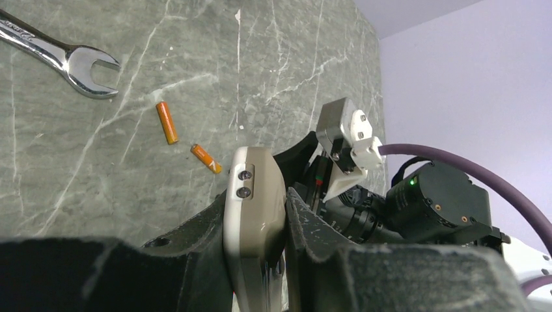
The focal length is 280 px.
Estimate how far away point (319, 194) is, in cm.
24.3
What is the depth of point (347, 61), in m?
0.688
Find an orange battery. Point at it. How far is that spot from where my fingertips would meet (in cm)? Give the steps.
Where the fingertips would meet: at (263, 190), depth ≈ 14.9 cm
Orange battery: at (196, 149), depth ≈ 31.3 cm
Forward = object depth - fingertip depth = 31.3 - 14.9 = 16.4 cm
Right of the fingertips ≈ -8.2 cm
Down from the fingertips ≈ -2.6 cm
Distance = √(forward² + right² + down²) = √(16.4² + (-8.2)² + (-2.6)²) = 18.5 cm
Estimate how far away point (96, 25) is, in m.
0.253
